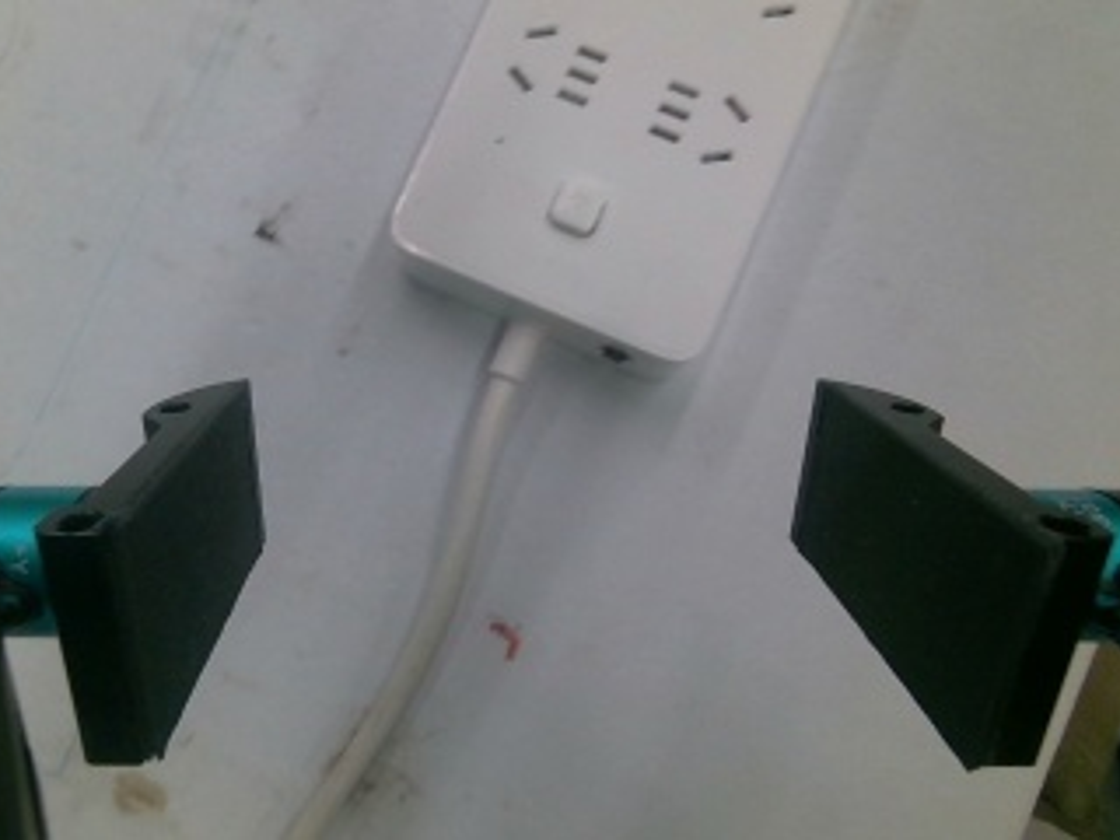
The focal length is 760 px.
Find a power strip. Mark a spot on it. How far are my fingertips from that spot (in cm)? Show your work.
Where the fingertips would meet: pixel (531, 463), depth ≈ 11.2 cm
Power strip: pixel (607, 148), depth ≈ 19.3 cm
Forward = object depth − fingertip depth = 19.3 − 11.2 = 8.1 cm
Right of the fingertips ≈ 2.7 cm
Down from the fingertips ≈ -7.5 cm
Total distance = √(forward² + right² + down²) = √(8.1² + 2.7² + (-7.5)²) = 11.4 cm
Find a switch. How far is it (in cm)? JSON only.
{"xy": [579, 204], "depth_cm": 18.9}
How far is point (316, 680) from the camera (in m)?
0.210
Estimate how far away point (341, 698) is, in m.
0.209
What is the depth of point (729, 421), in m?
0.212
